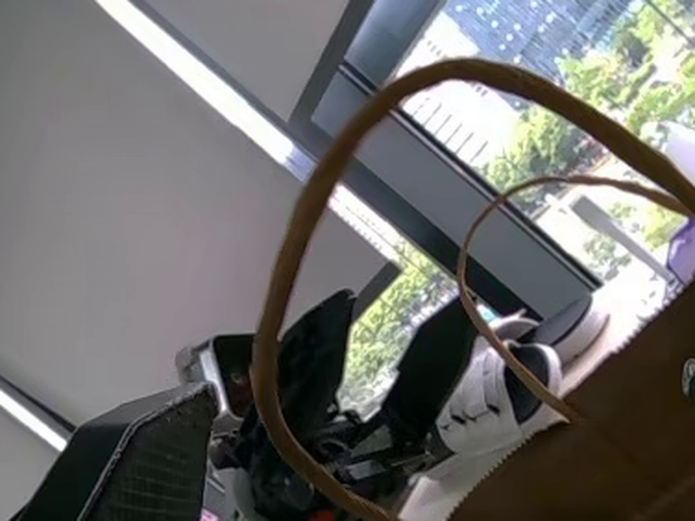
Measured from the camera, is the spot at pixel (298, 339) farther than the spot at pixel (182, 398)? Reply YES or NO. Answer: YES
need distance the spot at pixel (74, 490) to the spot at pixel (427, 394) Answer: 22.9 cm
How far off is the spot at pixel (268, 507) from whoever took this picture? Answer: 28.6 cm
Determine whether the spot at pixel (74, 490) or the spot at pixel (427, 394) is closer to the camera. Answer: The spot at pixel (74, 490)
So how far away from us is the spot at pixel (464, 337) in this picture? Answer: 27.9 cm
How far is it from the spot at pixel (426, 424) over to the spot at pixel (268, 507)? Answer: 7.2 cm
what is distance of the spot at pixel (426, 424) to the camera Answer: 29.9 cm
